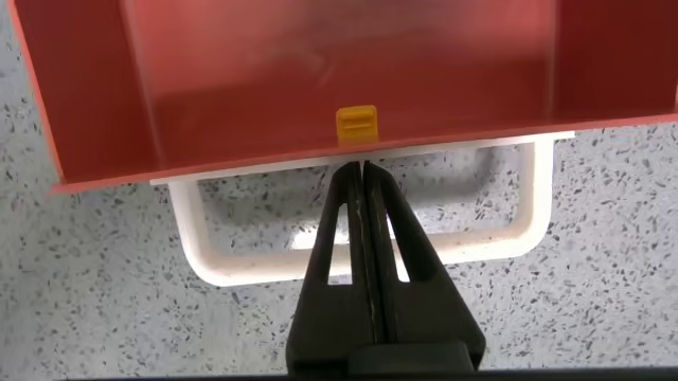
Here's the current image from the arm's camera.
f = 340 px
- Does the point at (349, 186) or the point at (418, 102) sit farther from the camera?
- The point at (418, 102).
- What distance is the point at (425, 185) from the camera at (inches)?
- Approx. 6.9 in.
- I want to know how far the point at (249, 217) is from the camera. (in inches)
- Approx. 7.1 in.
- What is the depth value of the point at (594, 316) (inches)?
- Approx. 7.6 in.
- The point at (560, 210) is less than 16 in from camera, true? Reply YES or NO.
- YES.
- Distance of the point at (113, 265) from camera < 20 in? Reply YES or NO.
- YES.
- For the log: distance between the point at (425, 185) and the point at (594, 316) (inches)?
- Approx. 5.0 in.
